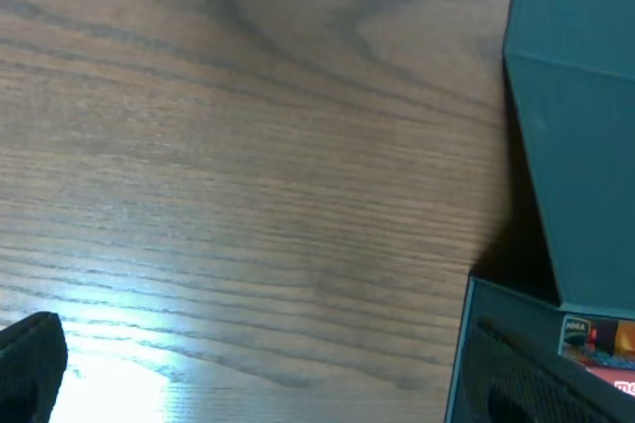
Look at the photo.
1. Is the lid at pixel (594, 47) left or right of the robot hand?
Right.
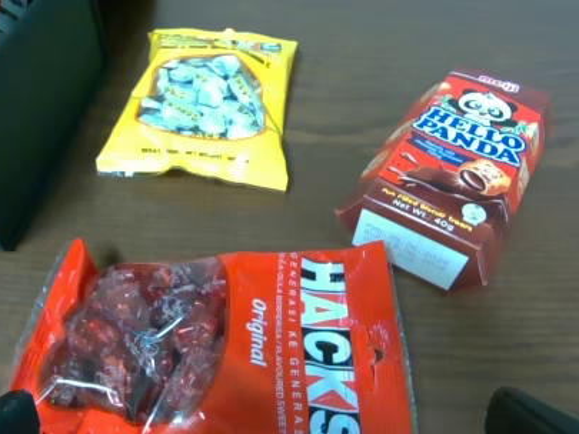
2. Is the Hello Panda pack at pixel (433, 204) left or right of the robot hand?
Right.
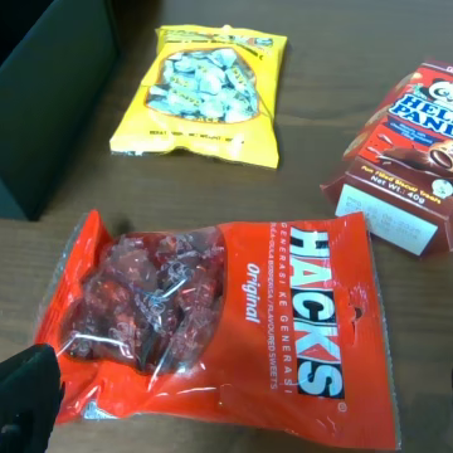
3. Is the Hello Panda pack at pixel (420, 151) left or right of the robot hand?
Right.
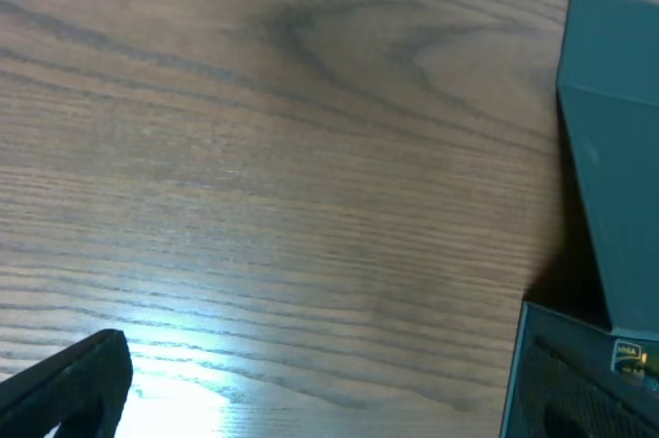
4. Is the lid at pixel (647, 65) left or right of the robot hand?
Right.
